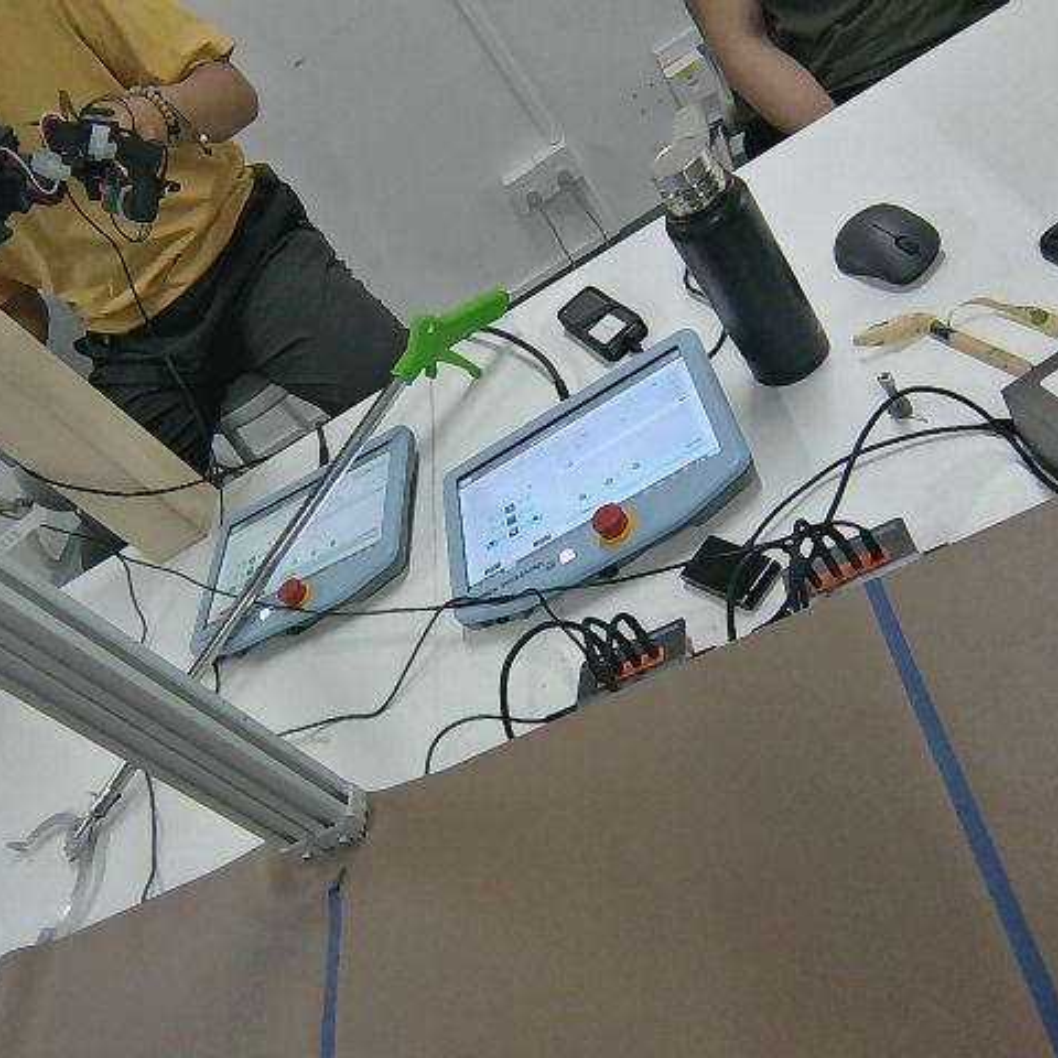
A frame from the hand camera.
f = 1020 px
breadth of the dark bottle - 6.6 centimetres
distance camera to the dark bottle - 78.2 centimetres
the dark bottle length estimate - 22.9 centimetres
